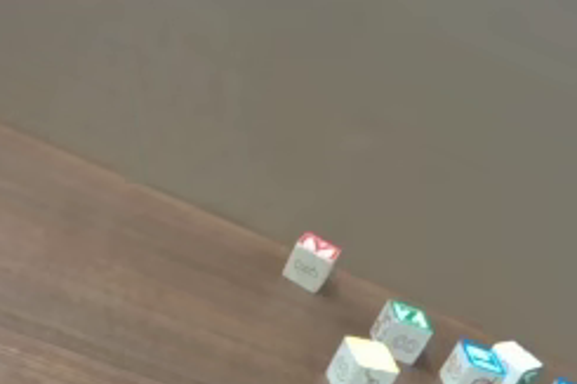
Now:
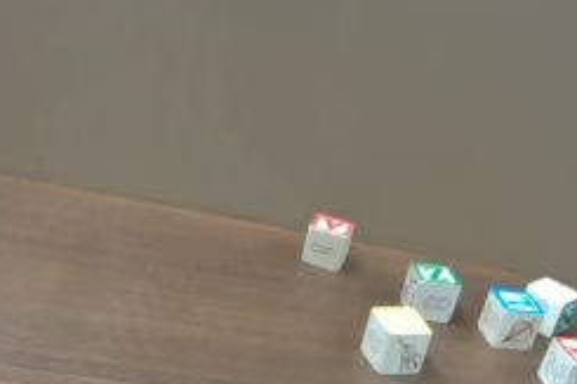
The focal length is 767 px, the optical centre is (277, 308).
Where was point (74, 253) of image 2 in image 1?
[61, 219]
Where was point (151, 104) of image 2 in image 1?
[167, 89]
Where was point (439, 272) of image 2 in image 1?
[413, 314]
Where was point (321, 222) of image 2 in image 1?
[309, 242]
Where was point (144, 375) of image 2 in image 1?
[112, 356]
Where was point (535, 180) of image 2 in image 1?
[520, 245]
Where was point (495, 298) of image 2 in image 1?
[462, 350]
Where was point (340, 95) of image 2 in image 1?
[353, 122]
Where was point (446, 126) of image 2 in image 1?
[447, 175]
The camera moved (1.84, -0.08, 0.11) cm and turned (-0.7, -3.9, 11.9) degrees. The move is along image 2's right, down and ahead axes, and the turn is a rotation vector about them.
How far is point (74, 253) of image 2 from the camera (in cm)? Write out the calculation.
Same point in image 1: (61, 219)
Lens distortion: small
Without the rotation = (61, 219) rotated by (0.7, 3.9, -11.9) degrees = (101, 252)
Parallax in x = 101 - 74 = 27 px
Pixels from centre = 101 - 277 = -176 px
Depth = (focal length * move right - pixels from centre * move ahead) / parallax = (767 * 1.84 - (-176) * 0.11) / 27 = (1411.28 - (-19.36)) / 27 = 1430.64 / 27 = 53.0 cm
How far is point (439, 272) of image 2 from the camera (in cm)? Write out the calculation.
Same point in image 1: (413, 314)
Lens distortion: small
Without the rotation = (413, 314) rotated by (0.7, 3.9, -11.9) degrees = (465, 271)
Parallax in x = 465 - 439 = 26 px
Pixels from centre = 465 - 277 = 188 px
Depth = (focal length * move right - pixels from centre * move ahead) / parallax = (767 * 1.84 - 188 * 0.11) / 26 = (1411.28 - 20.68) / 26 = 1390.6 / 26 = 53.5 cm
